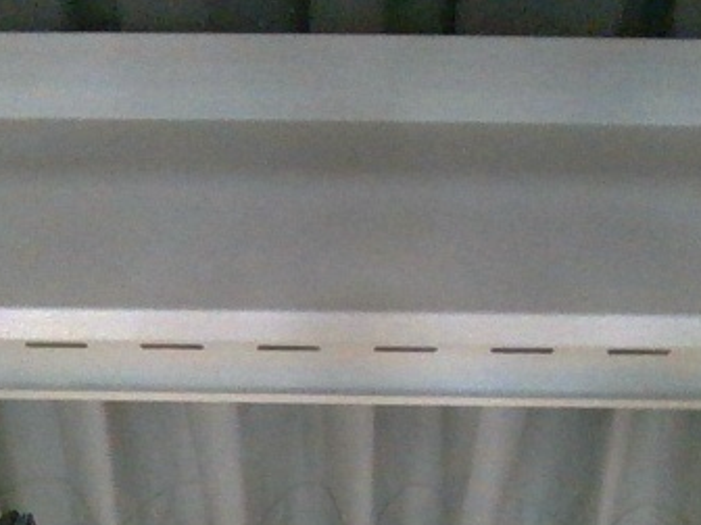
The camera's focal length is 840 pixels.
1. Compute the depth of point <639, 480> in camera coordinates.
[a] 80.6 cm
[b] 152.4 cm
[a] 80.6 cm
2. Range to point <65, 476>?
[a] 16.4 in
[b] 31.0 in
[b] 31.0 in
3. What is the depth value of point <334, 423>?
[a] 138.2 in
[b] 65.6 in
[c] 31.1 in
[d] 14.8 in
[c] 31.1 in
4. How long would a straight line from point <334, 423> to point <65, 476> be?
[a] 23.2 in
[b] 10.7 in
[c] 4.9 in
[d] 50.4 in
[b] 10.7 in
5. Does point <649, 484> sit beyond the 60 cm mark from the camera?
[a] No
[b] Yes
[b] Yes
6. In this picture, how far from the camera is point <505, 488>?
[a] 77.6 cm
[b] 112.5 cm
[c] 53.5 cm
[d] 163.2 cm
[a] 77.6 cm
